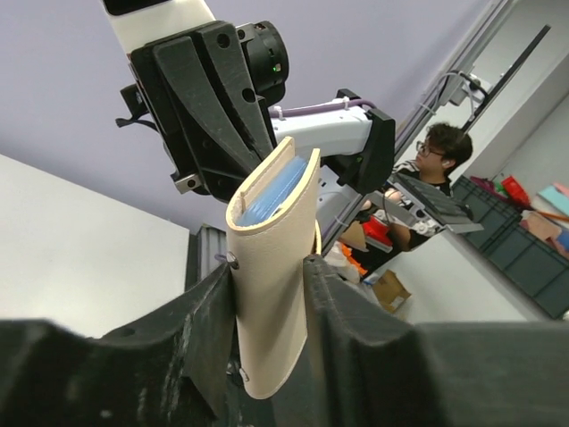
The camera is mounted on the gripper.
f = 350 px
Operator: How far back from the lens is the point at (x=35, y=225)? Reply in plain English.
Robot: Estimated at 56.7 cm.
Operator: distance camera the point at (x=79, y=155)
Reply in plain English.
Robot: Depth: 71.7 cm.
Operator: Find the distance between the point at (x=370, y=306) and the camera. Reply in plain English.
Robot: I'd estimate 8.7 cm.
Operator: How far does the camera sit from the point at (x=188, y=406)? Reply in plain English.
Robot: The point at (x=188, y=406) sits about 6.6 cm away.
